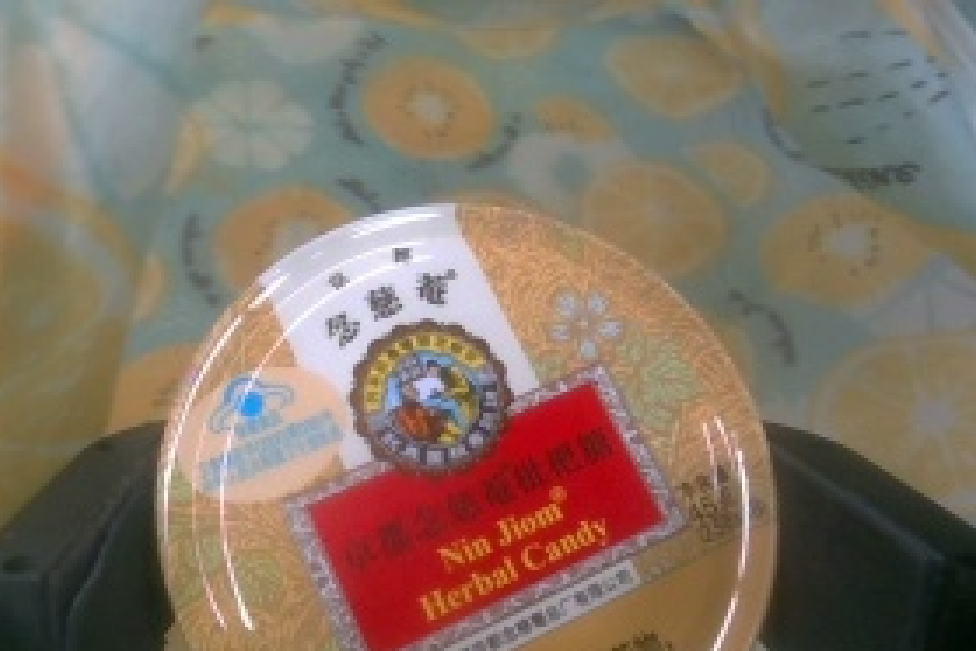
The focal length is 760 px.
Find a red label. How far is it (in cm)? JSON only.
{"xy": [439, 544], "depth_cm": 7.3}
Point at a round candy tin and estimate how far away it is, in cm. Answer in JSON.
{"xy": [467, 477], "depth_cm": 7.4}
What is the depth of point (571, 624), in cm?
7.2
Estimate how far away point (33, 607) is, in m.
0.06
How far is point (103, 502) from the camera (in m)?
0.07
